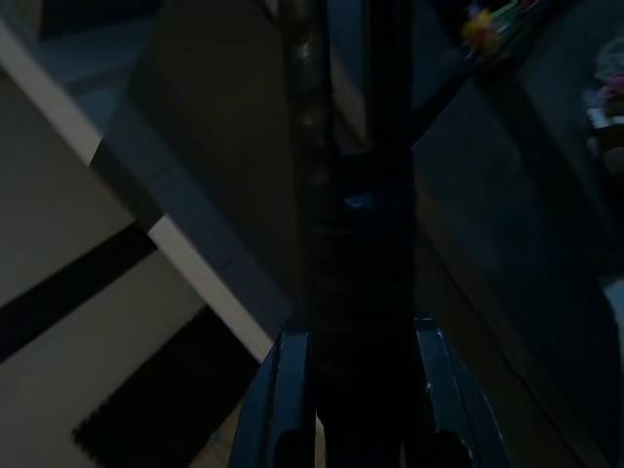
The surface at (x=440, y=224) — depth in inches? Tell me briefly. It's roughly 27.7 in from the lens.
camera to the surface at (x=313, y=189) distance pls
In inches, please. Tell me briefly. Roughly 2.6 in from the viewpoint.
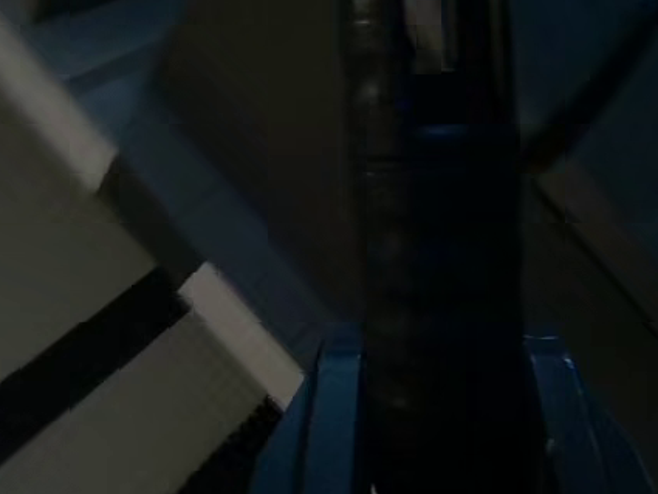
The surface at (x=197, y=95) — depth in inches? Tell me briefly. It's roughly 38.9 in from the lens.
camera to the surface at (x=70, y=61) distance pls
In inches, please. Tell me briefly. Roughly 45.6 in from the viewpoint.
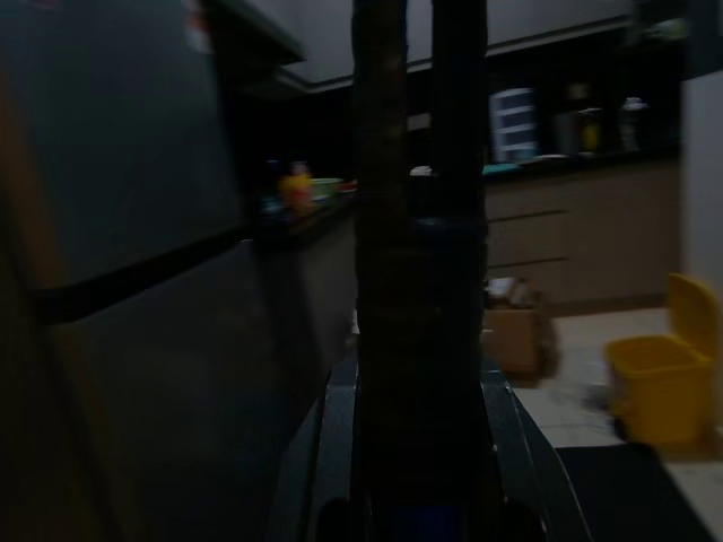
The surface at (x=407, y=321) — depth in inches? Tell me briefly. It's roughly 2.7 in from the lens.
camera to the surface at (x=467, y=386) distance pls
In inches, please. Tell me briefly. Roughly 2.8 in from the viewpoint.
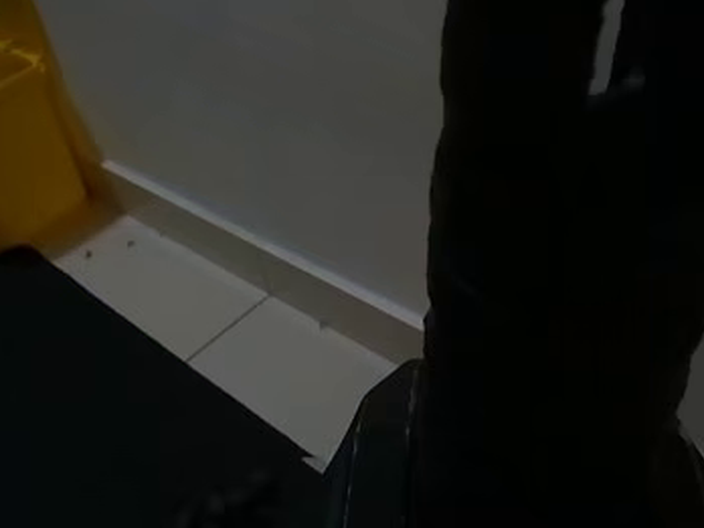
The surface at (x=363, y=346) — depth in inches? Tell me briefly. It's roughly 39.3 in from the lens.
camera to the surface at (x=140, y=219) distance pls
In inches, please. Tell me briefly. Roughly 49.2 in from the viewpoint.
